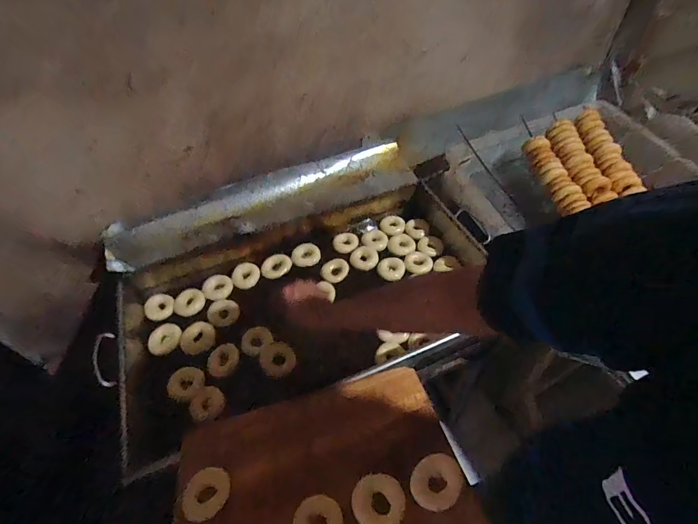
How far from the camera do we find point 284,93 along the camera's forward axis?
88.6 cm

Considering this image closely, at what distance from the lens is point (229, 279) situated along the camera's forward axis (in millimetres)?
976

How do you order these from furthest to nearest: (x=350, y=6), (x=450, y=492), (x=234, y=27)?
(x=350, y=6)
(x=234, y=27)
(x=450, y=492)

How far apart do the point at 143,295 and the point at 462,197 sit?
924 millimetres

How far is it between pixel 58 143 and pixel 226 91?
35.7 cm

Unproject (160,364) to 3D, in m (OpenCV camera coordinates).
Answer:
(-0.434, 0.237, 0.839)

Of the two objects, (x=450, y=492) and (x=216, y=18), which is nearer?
(x=450, y=492)

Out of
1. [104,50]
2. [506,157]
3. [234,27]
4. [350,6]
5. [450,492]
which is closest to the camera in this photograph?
[450,492]

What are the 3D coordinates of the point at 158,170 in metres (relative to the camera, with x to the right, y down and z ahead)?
(-0.451, -0.215, 0.858)

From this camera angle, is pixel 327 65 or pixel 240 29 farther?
pixel 327 65

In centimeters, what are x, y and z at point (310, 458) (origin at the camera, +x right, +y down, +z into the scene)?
(-6.1, 31.3, 58.1)

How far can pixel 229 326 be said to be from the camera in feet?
3.000

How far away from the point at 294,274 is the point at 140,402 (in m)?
0.468

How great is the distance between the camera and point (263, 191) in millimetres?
1005

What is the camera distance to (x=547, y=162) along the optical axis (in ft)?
3.577

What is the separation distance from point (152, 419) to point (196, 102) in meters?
0.689

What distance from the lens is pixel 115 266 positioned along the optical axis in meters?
0.867

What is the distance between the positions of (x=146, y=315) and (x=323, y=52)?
807mm

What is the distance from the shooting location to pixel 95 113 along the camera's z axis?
0.745 m

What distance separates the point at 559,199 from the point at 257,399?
37.77 inches

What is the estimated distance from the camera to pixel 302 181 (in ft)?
3.404

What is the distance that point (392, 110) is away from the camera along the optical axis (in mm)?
1092
